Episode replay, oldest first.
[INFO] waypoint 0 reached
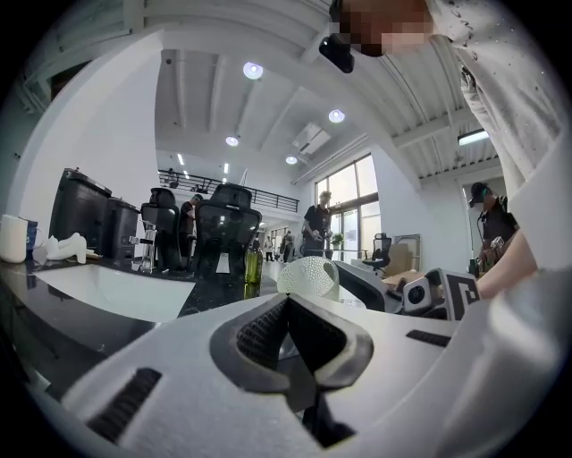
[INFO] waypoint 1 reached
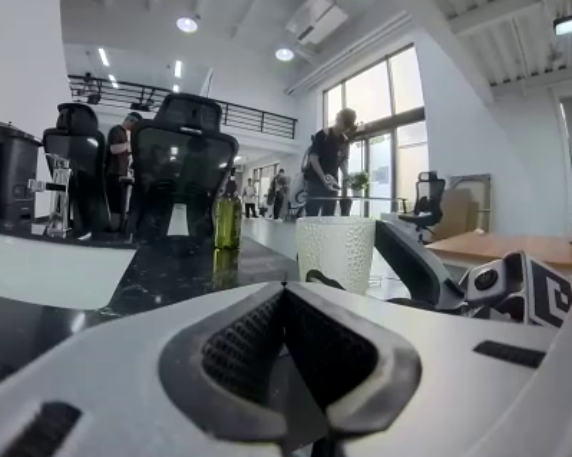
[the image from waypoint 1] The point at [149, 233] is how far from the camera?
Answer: 3.0 ft
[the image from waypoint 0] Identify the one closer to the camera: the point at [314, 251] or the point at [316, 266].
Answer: The point at [316, 266]
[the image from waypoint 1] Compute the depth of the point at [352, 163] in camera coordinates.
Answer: 15.4 ft
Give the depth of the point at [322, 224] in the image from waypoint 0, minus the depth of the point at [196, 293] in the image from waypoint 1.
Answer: 5.9 ft
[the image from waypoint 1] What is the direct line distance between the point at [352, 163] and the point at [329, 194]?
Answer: 10.4 ft
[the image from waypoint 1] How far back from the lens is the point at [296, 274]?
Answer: 1.5 ft
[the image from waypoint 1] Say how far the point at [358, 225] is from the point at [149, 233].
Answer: 3.3 ft
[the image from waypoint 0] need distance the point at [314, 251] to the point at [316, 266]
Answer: 6.6 ft
